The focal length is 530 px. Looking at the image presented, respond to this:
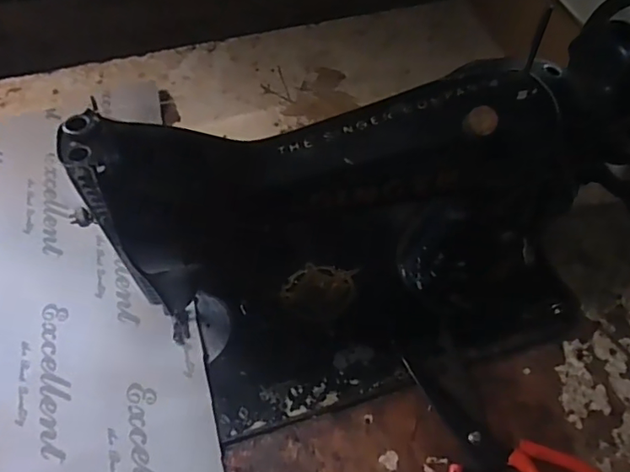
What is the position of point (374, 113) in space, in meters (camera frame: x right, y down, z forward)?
(0.033, -0.066, 0.281)

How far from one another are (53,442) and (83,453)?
0.074ft

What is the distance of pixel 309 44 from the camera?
0.59 meters

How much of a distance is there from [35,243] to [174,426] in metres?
0.20

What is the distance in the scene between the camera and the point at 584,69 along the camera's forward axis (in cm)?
30.0

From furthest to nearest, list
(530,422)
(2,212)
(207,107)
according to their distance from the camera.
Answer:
(207,107), (2,212), (530,422)

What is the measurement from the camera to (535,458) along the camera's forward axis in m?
0.33

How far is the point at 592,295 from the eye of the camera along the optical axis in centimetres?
40.0

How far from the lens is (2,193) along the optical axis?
0.49m

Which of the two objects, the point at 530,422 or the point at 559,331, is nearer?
the point at 530,422

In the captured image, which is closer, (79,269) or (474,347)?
(474,347)

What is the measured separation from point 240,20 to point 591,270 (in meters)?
0.50

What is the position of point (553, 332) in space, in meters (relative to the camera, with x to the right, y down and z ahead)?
(0.182, 0.074, 0.383)

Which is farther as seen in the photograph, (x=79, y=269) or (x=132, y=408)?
(x=79, y=269)

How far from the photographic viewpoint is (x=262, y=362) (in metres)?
0.39

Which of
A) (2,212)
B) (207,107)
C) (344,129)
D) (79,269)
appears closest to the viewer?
(344,129)

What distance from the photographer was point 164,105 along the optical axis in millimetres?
542

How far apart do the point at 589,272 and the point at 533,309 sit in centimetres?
7.2

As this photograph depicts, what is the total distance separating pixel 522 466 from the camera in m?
0.33

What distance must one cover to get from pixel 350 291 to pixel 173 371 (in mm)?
142

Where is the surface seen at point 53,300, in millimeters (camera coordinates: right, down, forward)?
(-196, 49, 421)

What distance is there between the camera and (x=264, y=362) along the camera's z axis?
1.274 ft

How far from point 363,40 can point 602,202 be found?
0.31 meters
